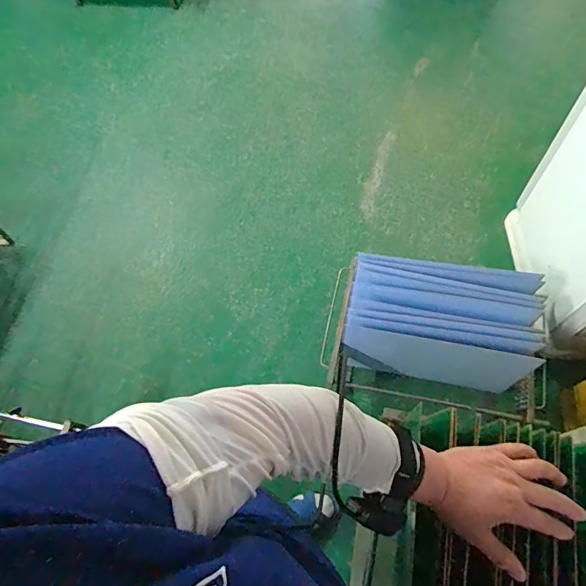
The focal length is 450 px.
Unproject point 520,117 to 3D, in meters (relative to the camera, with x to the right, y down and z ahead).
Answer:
(1.016, -0.785, 2.028)

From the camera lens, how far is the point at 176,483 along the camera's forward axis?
0.26m

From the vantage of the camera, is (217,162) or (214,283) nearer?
(214,283)

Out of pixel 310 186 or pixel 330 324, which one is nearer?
pixel 330 324

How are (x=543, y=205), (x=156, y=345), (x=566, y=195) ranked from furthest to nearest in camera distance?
1. (x=156, y=345)
2. (x=543, y=205)
3. (x=566, y=195)

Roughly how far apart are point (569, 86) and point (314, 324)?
1638mm

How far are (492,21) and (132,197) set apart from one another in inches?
76.43

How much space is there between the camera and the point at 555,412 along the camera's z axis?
1.51 m

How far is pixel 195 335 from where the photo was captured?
169.8cm

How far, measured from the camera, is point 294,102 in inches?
81.17

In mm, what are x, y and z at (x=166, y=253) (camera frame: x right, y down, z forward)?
(-515, -161, 1856)

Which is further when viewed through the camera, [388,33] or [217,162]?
[388,33]

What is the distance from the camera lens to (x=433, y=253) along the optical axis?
1.76m

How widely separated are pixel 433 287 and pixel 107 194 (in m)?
1.44

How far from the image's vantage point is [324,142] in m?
1.96

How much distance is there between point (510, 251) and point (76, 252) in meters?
1.71

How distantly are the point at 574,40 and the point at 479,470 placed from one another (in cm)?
241.8

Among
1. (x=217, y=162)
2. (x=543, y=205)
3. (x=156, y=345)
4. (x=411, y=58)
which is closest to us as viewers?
(x=543, y=205)

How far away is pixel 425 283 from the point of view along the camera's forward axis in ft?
4.44

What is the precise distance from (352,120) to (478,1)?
3.346 ft

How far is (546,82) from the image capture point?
2.09 meters

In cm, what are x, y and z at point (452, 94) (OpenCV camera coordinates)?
(72.9, -90.7, 207.5)

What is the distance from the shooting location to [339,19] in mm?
2321
